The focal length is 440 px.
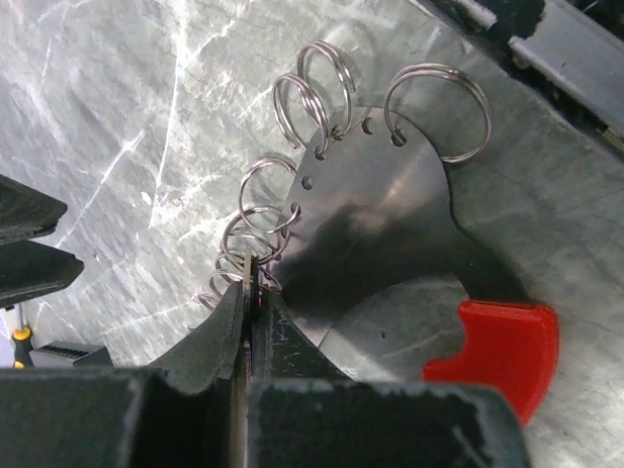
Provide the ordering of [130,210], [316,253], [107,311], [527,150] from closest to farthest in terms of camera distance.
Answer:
[527,150] → [316,253] → [130,210] → [107,311]

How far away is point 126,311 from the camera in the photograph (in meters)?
0.261

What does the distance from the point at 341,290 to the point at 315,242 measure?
17mm

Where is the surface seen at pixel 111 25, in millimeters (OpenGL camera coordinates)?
(-84, 88, -177)

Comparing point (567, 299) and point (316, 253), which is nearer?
point (567, 299)

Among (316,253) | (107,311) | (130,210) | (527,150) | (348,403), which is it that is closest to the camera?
(348,403)

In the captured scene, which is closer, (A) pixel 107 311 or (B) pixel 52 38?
(B) pixel 52 38

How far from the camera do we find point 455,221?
104 mm

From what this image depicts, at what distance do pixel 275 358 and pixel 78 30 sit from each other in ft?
0.640

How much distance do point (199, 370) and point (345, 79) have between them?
3.10 inches

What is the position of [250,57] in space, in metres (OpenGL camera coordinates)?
(-0.019, 0.054, -0.132)

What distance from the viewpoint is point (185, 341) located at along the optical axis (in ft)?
0.299

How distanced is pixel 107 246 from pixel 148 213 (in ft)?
0.217

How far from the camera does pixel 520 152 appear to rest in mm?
92

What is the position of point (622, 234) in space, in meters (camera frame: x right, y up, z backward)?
(0.057, 0.000, -0.085)

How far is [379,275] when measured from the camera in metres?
0.121

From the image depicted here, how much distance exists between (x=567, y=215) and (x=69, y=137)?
0.249 meters

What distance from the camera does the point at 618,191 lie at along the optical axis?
8.3 centimetres

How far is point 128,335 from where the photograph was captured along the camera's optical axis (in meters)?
0.272

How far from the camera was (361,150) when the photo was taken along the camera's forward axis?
114 millimetres

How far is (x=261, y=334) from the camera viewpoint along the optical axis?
3.93 inches

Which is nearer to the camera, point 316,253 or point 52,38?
point 316,253
